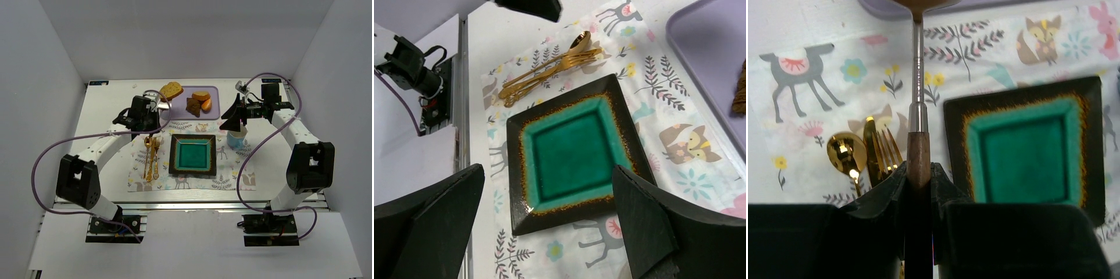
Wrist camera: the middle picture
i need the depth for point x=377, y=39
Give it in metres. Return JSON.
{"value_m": 0.452}
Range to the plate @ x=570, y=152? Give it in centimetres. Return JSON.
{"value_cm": 37.0}
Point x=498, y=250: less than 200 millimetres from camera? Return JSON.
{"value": false}
